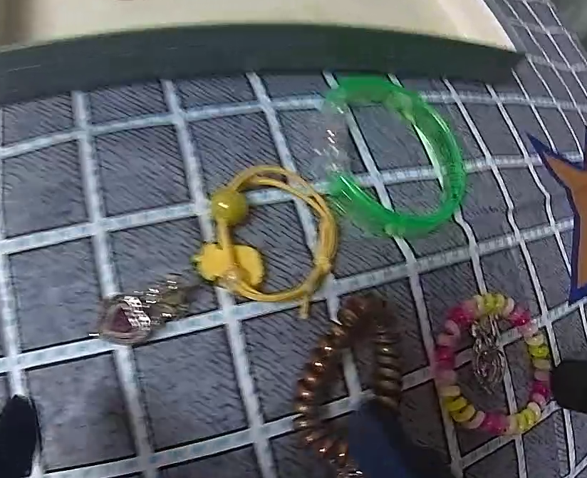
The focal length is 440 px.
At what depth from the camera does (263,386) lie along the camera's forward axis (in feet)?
0.480

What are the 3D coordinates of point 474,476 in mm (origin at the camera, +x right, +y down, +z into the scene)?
(84, 97, 159)

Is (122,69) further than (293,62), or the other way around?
(293,62)

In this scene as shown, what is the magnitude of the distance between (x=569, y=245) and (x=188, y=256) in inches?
8.47

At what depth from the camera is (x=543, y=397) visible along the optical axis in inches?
7.02

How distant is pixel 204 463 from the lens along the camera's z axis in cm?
13.1

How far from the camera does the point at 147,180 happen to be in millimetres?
160

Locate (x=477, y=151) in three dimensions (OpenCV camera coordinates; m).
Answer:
(0.101, -0.048, 0.221)

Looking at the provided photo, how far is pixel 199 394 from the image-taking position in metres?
0.139

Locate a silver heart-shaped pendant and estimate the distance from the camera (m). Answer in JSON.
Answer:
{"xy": [129, 318], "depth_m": 0.139}

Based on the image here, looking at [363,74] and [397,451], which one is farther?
[363,74]

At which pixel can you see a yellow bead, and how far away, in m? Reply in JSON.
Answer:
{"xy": [275, 242], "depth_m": 0.166}

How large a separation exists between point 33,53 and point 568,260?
0.924 feet

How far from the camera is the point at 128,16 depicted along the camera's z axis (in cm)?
18.5

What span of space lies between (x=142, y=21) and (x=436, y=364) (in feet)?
0.665

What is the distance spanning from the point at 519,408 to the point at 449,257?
0.079m

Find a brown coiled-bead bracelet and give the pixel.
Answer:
(345, 364)

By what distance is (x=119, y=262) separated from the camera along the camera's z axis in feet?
0.478

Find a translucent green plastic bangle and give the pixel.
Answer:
[402,158]

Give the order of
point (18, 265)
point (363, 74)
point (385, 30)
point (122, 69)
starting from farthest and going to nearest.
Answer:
point (363, 74) → point (385, 30) → point (122, 69) → point (18, 265)

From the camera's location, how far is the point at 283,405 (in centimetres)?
14.6
